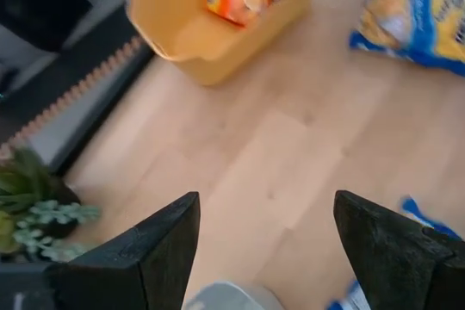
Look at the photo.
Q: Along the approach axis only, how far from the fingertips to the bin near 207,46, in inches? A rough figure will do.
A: 12 in
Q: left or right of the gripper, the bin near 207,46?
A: left
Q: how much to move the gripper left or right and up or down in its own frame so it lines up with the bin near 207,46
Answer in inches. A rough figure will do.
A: left 2 in, up 3 in
